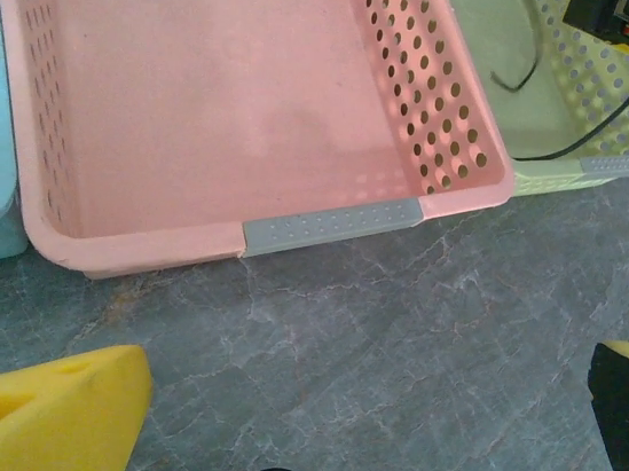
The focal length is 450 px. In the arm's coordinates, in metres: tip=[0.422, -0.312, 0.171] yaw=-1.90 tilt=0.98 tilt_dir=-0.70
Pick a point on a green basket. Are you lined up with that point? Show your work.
Green basket: pixel (584, 78)
Going straight down, the gripper lands at: (220, 389)
Offset right in the picture: about 0.280 m
Offset up in the picture: about 0.261 m
Picture right, in the arm's axes = (cos(yaw), sin(yaw)) = (cos(-1.90), sin(-1.90)) = (-0.323, -0.946)
Picture up, in the arm's axes = (-sin(yaw), cos(yaw)) = (0.946, -0.323)
Move = offset right * picture right + offset up * picture up = 0.280 * (-0.323, -0.946) + 0.261 * (0.946, -0.323) = (0.156, -0.349) m
Target = tip + move = (0.422, -0.312) + (0.156, -0.349) = (0.578, -0.661) m
Length of the move = sqrt(0.156^2 + (-0.349)^2) = 0.382 m
Lined up (within 0.02 m)? 0.382 >= 0.02, so no
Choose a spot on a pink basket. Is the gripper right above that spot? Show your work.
Pink basket: pixel (218, 78)
Going straight down, the gripper lands at: (220, 389)
Offset right in the picture: about -0.025 m
Offset up in the picture: about 0.173 m
Picture right, in the arm's axes = (cos(yaw), sin(yaw)) = (cos(-1.90), sin(-1.90)) = (-0.323, -0.946)
Picture up, in the arm's axes = (-sin(yaw), cos(yaw)) = (0.946, -0.323)
Move = offset right * picture right + offset up * picture up = -0.025 * (-0.323, -0.946) + 0.173 * (0.946, -0.323) = (0.172, -0.032) m
Target = tip + move = (0.422, -0.312) + (0.172, -0.032) = (0.594, -0.344) m
Length of the move = sqrt(0.172^2 + (-0.032)^2) = 0.175 m
Lined up (within 0.02 m)? 0.175 >= 0.02, so no
